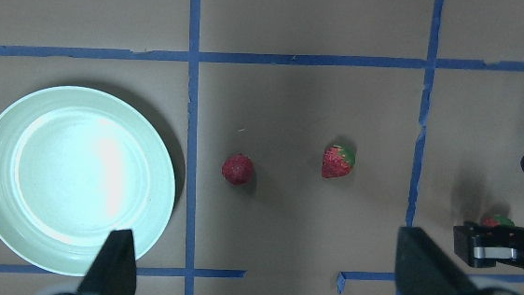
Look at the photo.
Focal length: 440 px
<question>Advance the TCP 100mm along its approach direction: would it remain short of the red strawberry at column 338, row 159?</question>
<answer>yep</answer>
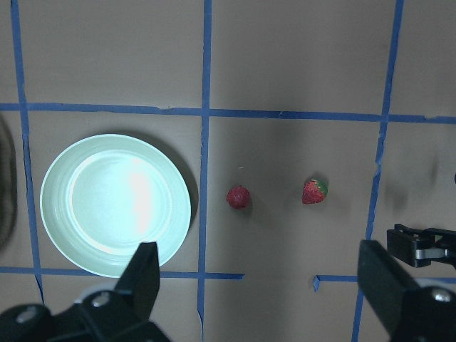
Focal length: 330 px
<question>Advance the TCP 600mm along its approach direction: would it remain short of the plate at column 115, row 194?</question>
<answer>nope</answer>
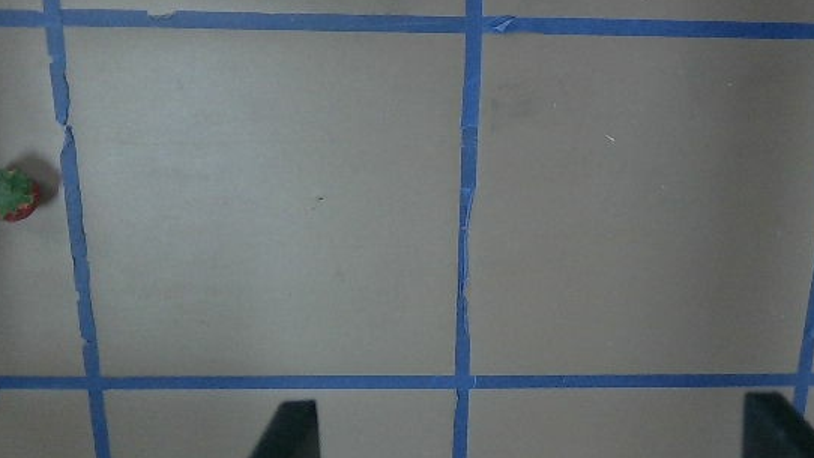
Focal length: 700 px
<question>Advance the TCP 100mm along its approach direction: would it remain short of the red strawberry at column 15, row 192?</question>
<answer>yep</answer>
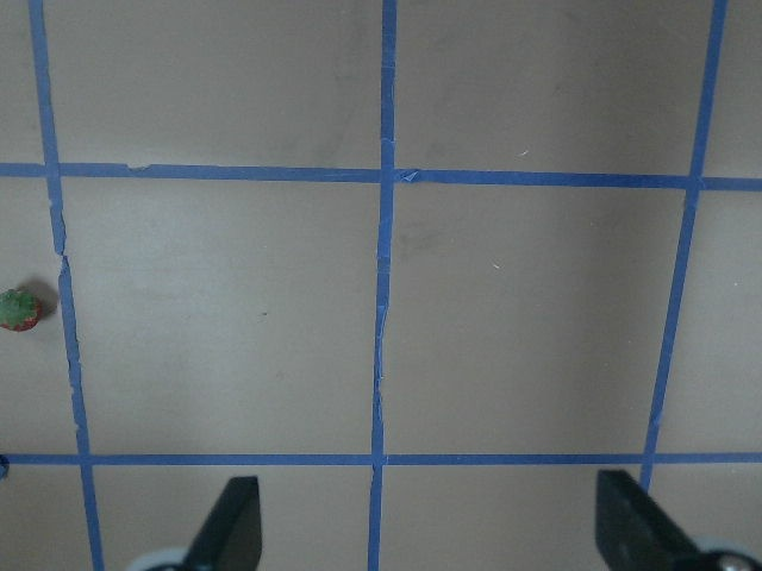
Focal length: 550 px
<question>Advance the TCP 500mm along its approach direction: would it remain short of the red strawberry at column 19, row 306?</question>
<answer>nope</answer>
